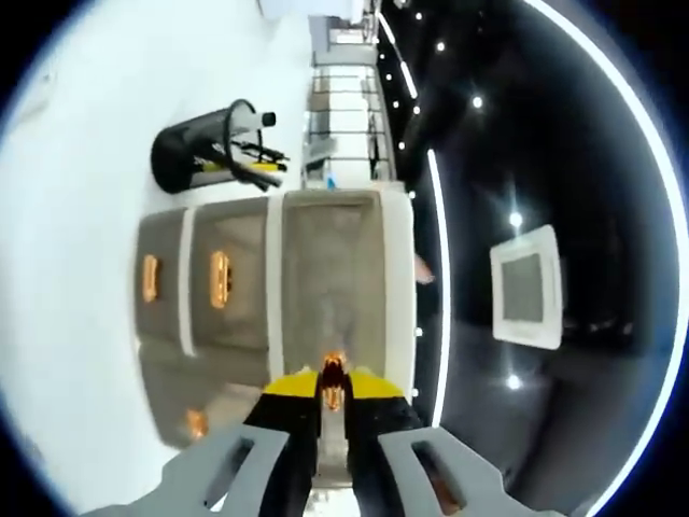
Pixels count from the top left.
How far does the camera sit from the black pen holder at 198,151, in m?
About 0.16 m.

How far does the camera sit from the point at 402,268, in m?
About 0.13 m.

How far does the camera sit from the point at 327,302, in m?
About 0.13 m.

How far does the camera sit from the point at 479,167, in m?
About 2.35 m.

